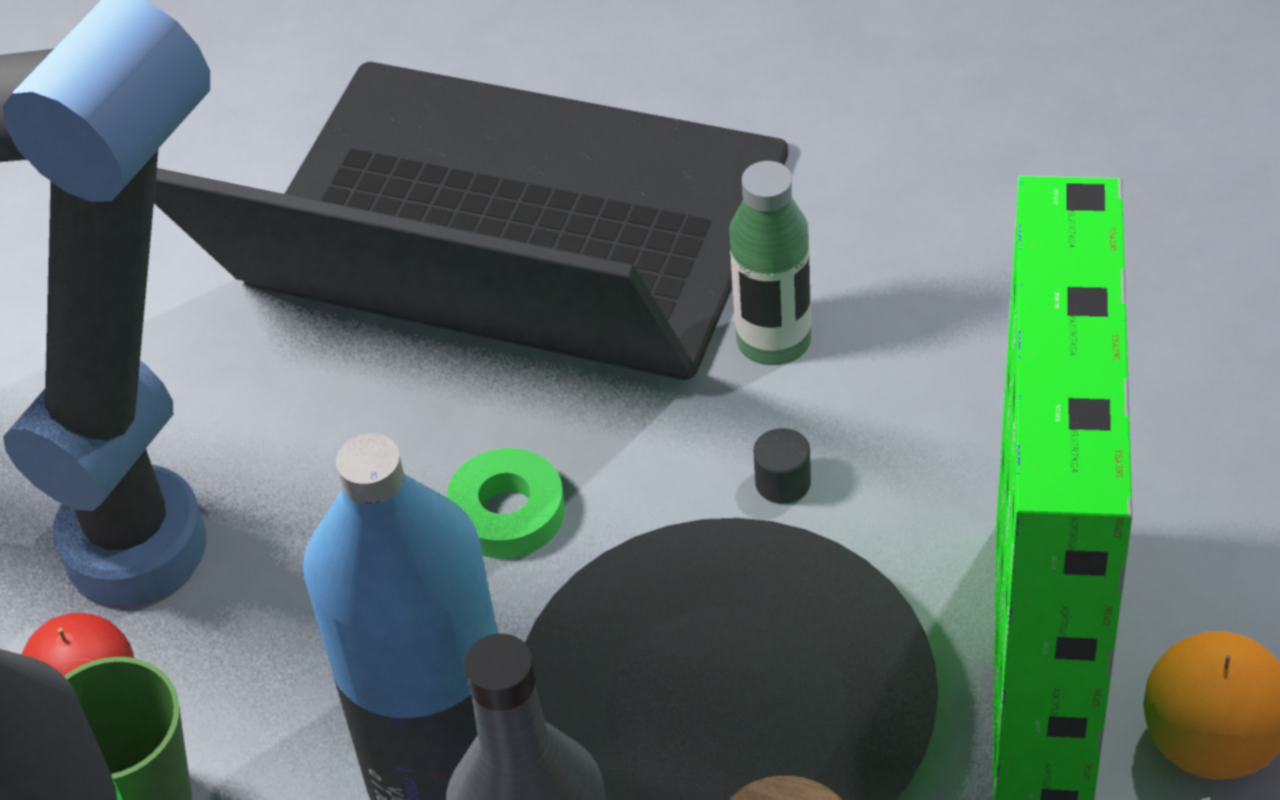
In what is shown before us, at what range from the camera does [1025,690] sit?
1.258 meters

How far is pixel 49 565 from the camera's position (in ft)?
5.064

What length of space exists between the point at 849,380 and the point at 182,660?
450 millimetres

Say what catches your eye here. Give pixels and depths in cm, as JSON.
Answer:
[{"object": "plate", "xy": [736, 664], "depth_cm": 145.7}, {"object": "bottle", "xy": [770, 268], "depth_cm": 153.6}]

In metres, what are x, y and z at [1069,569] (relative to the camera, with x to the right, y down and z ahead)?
(0.201, 0.079, 1.176)

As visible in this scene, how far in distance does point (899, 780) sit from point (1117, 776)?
124mm

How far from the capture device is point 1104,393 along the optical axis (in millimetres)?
1187

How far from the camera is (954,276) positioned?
1644 mm

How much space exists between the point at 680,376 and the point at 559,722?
271mm

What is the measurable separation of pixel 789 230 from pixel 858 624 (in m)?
0.245

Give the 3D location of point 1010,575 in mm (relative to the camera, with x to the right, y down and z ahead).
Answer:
(177, 84, 1202)

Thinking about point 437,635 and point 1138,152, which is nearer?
point 437,635

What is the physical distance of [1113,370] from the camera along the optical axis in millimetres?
1195

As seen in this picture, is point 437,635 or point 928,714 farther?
point 928,714

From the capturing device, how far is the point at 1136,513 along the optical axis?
151.1cm

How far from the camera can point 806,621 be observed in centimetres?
147.1

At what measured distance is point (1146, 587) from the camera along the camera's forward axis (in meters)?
1.476
